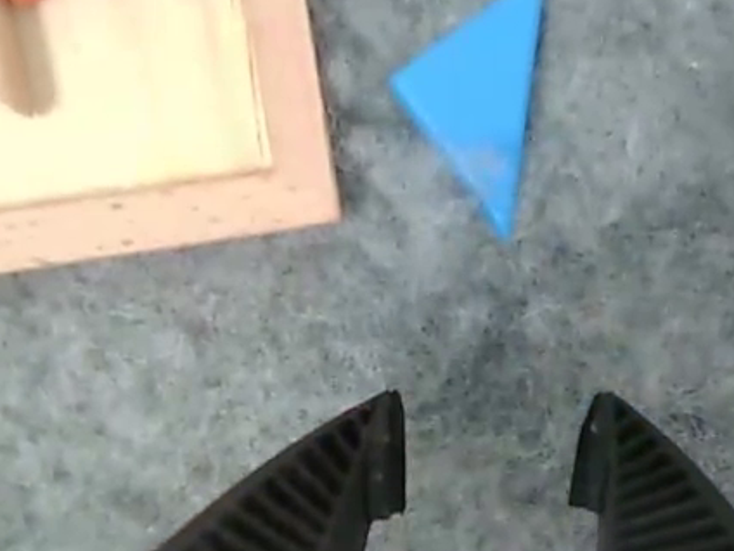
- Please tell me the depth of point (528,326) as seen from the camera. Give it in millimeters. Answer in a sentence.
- The depth is 145 millimetres.
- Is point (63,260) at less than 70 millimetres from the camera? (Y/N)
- N.
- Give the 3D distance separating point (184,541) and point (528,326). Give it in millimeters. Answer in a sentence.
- The distance is about 76 millimetres.
